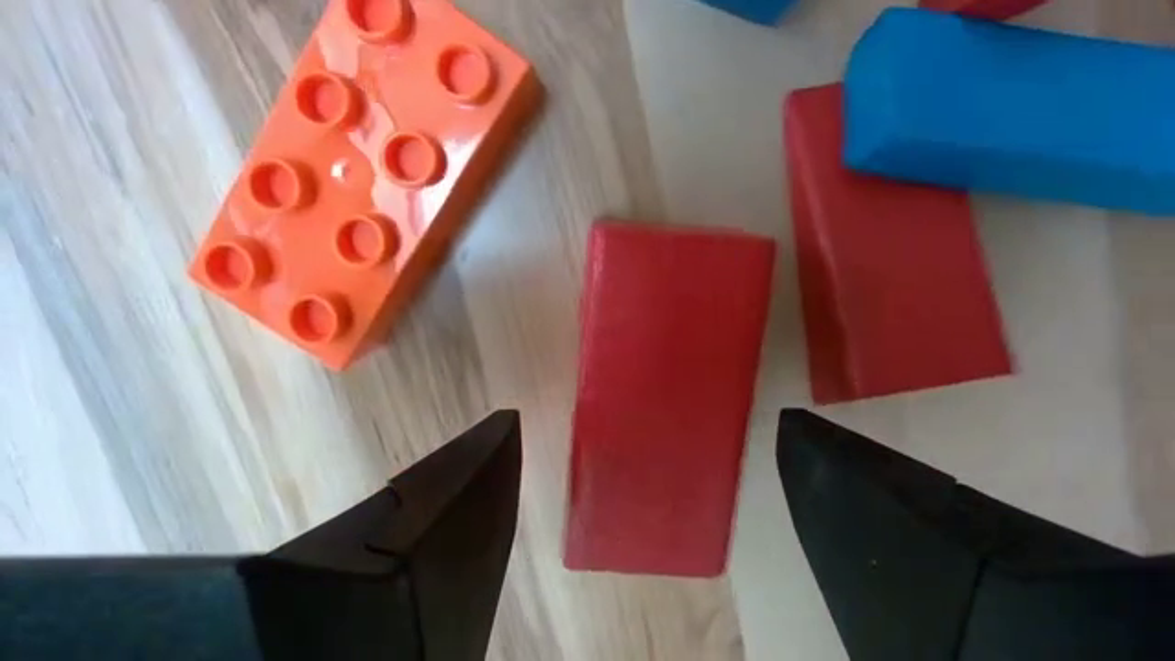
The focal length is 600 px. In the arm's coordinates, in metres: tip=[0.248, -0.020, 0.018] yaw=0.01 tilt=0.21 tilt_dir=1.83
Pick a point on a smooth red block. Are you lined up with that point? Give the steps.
Smooth red block: at (665, 397)
Spot straight below the gripper: (647, 439)
Offset right in the picture ≈ 0.002 m
Offset up in the picture ≈ 0.011 m
Picture right, in the arm's axes = (cos(yaw), sin(yaw)) = (cos(0.01), sin(0.01)) = (1.000, 0.010)
Picture up, in the arm's axes = (-sin(yaw), cos(yaw)) = (-0.010, 1.000)
Move = offset right × picture right + offset up × picture up = 0.002 × (1.000, 0.010) + 0.011 × (-0.010, 1.000) = (0.002, 0.011) m
New position = tip + move = (0.248, -0.020) + (0.002, 0.011) = (0.250, -0.009) m
Length of the move = √(0.002² + 0.011²) = 0.011 m
Lined up (within 0.02 m)? 0.011 < 0.02, so yes
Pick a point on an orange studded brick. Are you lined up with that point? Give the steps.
Orange studded brick: at (368, 166)
Spot straight below the gripper: (647, 439)
Offset right in the picture ≈ -0.046 m
Offset up in the picture ≈ 0.048 m
Picture right, in the arm's axes = (cos(yaw), sin(yaw)) = (cos(0.01), sin(0.01)) = (1.000, 0.010)
Picture up, in the arm's axes = (-sin(yaw), cos(yaw)) = (-0.010, 1.000)
Move = offset right × picture right + offset up × picture up = -0.046 × (1.000, 0.010) + 0.048 × (-0.010, 1.000) = (-0.046, 0.048) m
New position = tip + move = (0.248, -0.020) + (-0.046, 0.048) = (0.202, 0.028) m
Length of the move = √((-0.046)² + 0.048²) = 0.066 m
Lined up (within 0.02 m)? 0.066 ≥ 0.02, so no
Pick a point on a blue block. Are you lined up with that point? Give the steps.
Blue block: at (1010, 111)
Spot straight below the gripper: (647, 439)
Offset right in the picture ≈ 0.055 m
Offset up in the picture ≈ 0.054 m
Picture right, in the arm's axes = (cos(yaw), sin(yaw)) = (cos(0.01), sin(0.01)) = (1.000, 0.010)
Picture up, in the arm's axes = (-sin(yaw), cos(yaw)) = (-0.010, 1.000)
Move = offset right × picture right + offset up × picture up = 0.055 × (1.000, 0.010) + 0.054 × (-0.010, 1.000) = (0.054, 0.055) m
New position = tip + move = (0.248, -0.020) + (0.054, 0.055) = (0.302, 0.035) m
Length of the move = √(0.054² + 0.055²) = 0.077 m
Lined up (within 0.02 m)? 0.077 ≥ 0.02, so no
